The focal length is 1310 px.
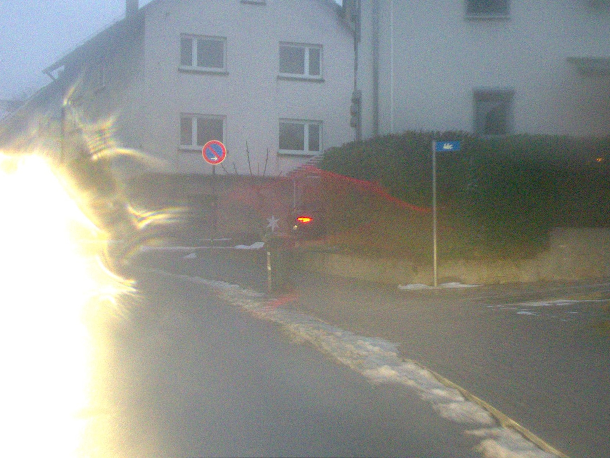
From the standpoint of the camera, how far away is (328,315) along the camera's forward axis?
17044 mm

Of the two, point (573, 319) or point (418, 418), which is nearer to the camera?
point (418, 418)

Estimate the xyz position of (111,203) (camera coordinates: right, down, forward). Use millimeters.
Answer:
(-7132, -935, 47934)

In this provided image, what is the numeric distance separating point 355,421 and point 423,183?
12.0 metres

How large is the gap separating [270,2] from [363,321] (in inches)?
1402

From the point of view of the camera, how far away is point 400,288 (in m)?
21.9

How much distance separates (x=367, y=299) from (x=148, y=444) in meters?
11.4

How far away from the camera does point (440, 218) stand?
69.1 ft

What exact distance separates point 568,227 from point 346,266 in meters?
5.38

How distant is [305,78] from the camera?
50.5 metres

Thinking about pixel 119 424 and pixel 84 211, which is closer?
pixel 119 424

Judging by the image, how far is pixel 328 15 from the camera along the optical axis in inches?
2017

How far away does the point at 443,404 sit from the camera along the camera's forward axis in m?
10.3

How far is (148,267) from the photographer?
2999 cm

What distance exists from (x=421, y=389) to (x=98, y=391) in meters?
2.70

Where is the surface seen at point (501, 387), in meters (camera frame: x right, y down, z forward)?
(1.56, 1.24, 10.38)

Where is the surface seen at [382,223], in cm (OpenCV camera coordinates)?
(137, -9, 2320)

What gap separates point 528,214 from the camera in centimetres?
2083

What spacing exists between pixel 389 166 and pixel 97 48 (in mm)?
33849

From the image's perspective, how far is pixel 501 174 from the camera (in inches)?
819

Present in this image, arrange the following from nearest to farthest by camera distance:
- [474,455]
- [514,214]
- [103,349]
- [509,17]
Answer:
[474,455]
[103,349]
[514,214]
[509,17]

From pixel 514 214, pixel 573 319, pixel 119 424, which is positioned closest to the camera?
pixel 119 424

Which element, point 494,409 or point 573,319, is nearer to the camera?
point 494,409
